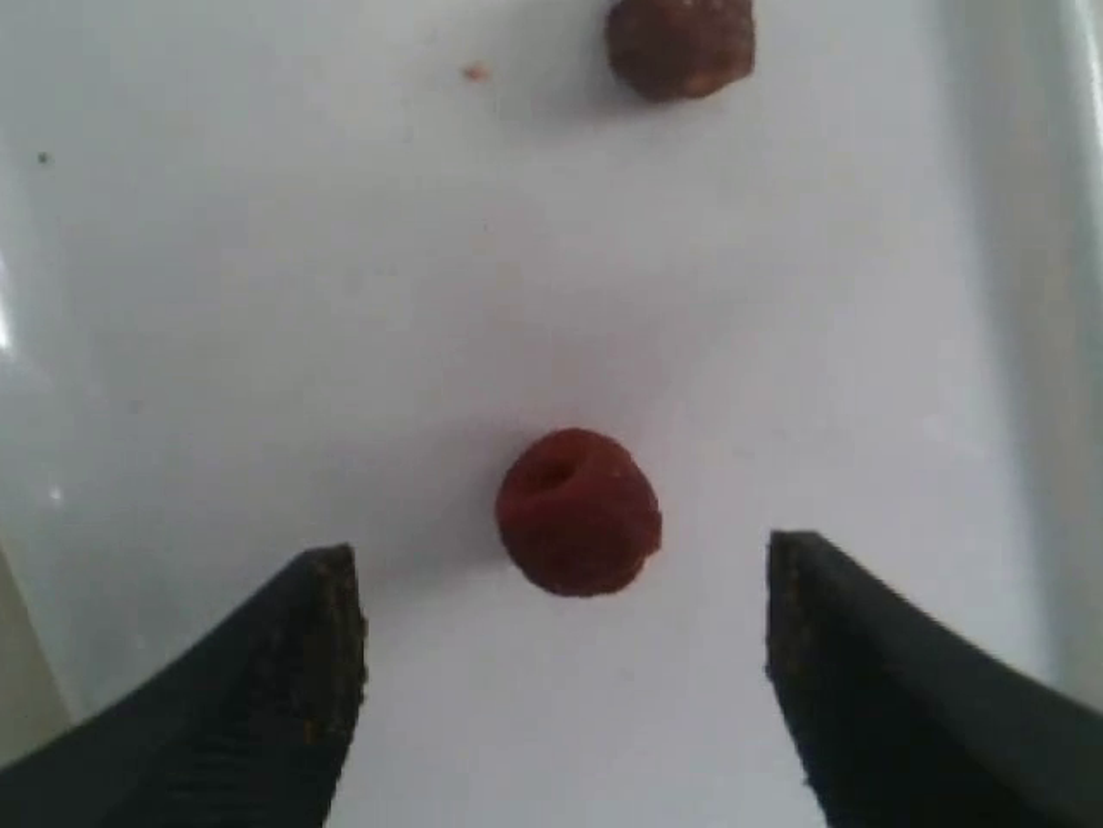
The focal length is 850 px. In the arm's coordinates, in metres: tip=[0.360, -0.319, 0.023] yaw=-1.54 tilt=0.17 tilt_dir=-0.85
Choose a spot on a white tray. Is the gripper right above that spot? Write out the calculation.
White tray: at (316, 268)
Going straight down, the gripper lands at: (547, 558)
Error right in the image ≈ -0.036 m
Error up in the image ≈ 0.042 m
Image right, in the arm's axes = (cos(yaw), sin(yaw)) = (cos(-1.54), sin(-1.54)) = (0.031, -1.000)
Image up, in the arm's axes = (-sin(yaw), cos(yaw)) = (1.000, 0.031)
Move = error right * image right + error up * image up = -0.036 * (0.031, -1.000) + 0.042 * (1.000, 0.031) = (0.041, 0.037) m
Target = tip + move = (0.360, -0.319) + (0.041, 0.037) = (0.401, -0.282) m
Distance to move = sqrt(0.041^2 + 0.037^2) = 0.055 m
Lined up (within 0.02 m)? 0.055 >= 0.02, so no
